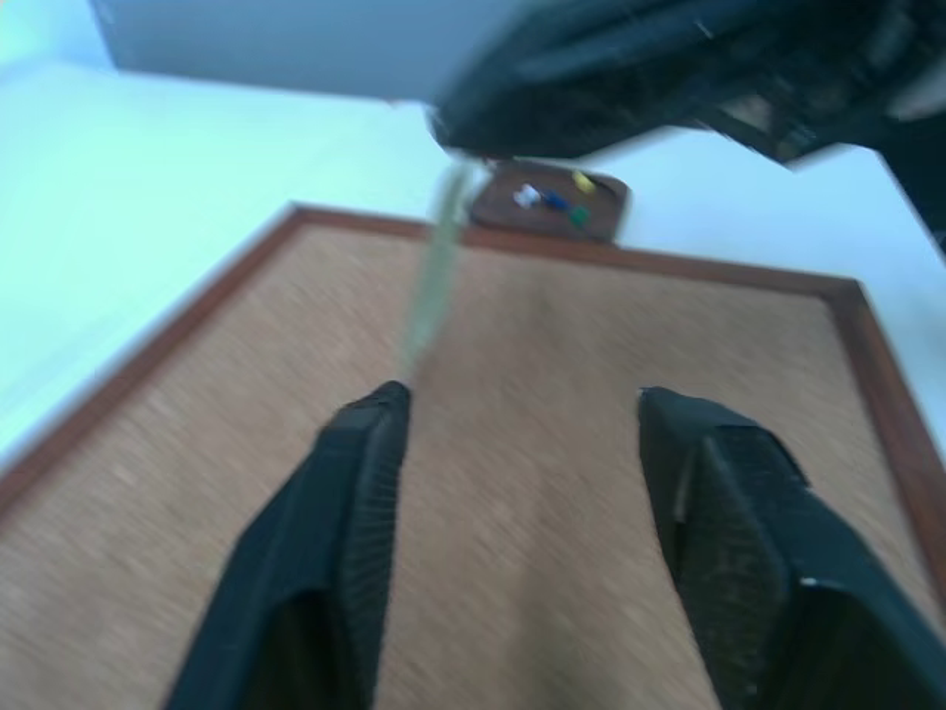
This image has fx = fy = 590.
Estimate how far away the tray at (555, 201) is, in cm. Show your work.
Physical span ≈ 8.5 cm
Endpoints: (481, 190), (622, 211)
Apparent span = √((622 - 481)² + (211 - 190)²) = 143 px
Depth = focal length · physical span / apparent span = 590 · 8.5 / 143 = 35.1 cm
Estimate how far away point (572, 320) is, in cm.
25.2
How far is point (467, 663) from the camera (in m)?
0.14
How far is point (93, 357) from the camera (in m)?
0.25
